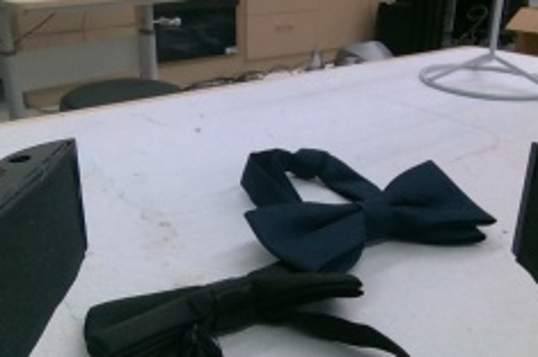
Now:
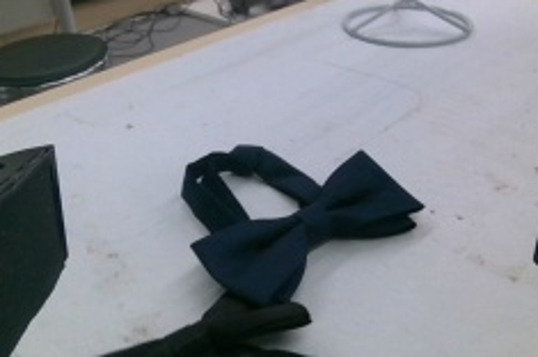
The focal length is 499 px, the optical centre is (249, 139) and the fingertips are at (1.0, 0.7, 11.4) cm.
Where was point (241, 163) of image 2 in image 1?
[305, 164]
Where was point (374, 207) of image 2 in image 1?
[440, 212]
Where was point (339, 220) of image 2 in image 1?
[402, 217]
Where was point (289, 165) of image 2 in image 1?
[353, 172]
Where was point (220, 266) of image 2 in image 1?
[272, 233]
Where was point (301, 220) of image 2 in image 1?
[360, 209]
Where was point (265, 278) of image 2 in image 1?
[317, 250]
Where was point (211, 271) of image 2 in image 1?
[261, 236]
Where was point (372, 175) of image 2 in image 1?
[440, 184]
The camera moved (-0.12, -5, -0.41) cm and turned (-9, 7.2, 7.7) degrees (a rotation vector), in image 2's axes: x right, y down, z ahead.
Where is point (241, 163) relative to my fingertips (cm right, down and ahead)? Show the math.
Same point in image 1: (305, 164)
Lens distortion: small
With the camera's turn undone = (305, 164) rotated by (9, -7.2, -7.7) degrees = (240, 82)
Parallax in y = 82 − 163 = -81 px
Pixels from centre = 82 − 139 = -57 px
Depth = (focal length × move down − pixels from centre × move ahead) / parallax = (499 × (-5) − (-57) × (-0.41)) / (-81) = (-2495 − 23.37) / (-81) = -2518.37 / (-81) = 31.1 cm
Right of the camera = (x − centre x) × depth / focal length = (241 − 249) × 31.1 / 499 = -0.5 cm
Down from the camera = (y − centre y) × depth / focal length = (163 − 139) × 31.1 / 499 = 1.5 cm
Offset = (right, down, depth) − fingertips = (-0.5, 1.5, 31.1) − (1.0, 0.7, 11.4) = (-1.5, 0.8, 19.7) cm
Would closing now pinch that exact spot? no
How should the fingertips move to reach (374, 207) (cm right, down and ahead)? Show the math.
Same point in image 1: (440, 212)
Lens distortion: small
With the camera's turn undone = (440, 212) rotated by (9, -7.2, -7.7) degrees = (373, 111)
Parallax in y = 111 − 207 = -96 px
Pixels from centre = 111 − 139 = -28 px
Depth = (focal length × move down − pixels from centre × move ahead) / parallax = (499 × (-5) − (-28) × (-0.41)) / (-96) = (-2495 − 11.48) / (-96) = -2506.48 / (-96) = 26.1 cm
Right of the camera = (x − centre x) × depth / focal length = (374 − 249) × 26.1 / 499 = 6.5 cm
Down from the camera = (y − centre y) × depth / focal length = (207 − 139) × 26.1 / 499 = 3.6 cm
Offset = (right, down, depth) − fingertips = (6.5, 3.6, 26.1) − (1.0, 0.7, 11.4) = (5.5, 2.9, 14.7) cm
Would closing now pinch that exact spot? no
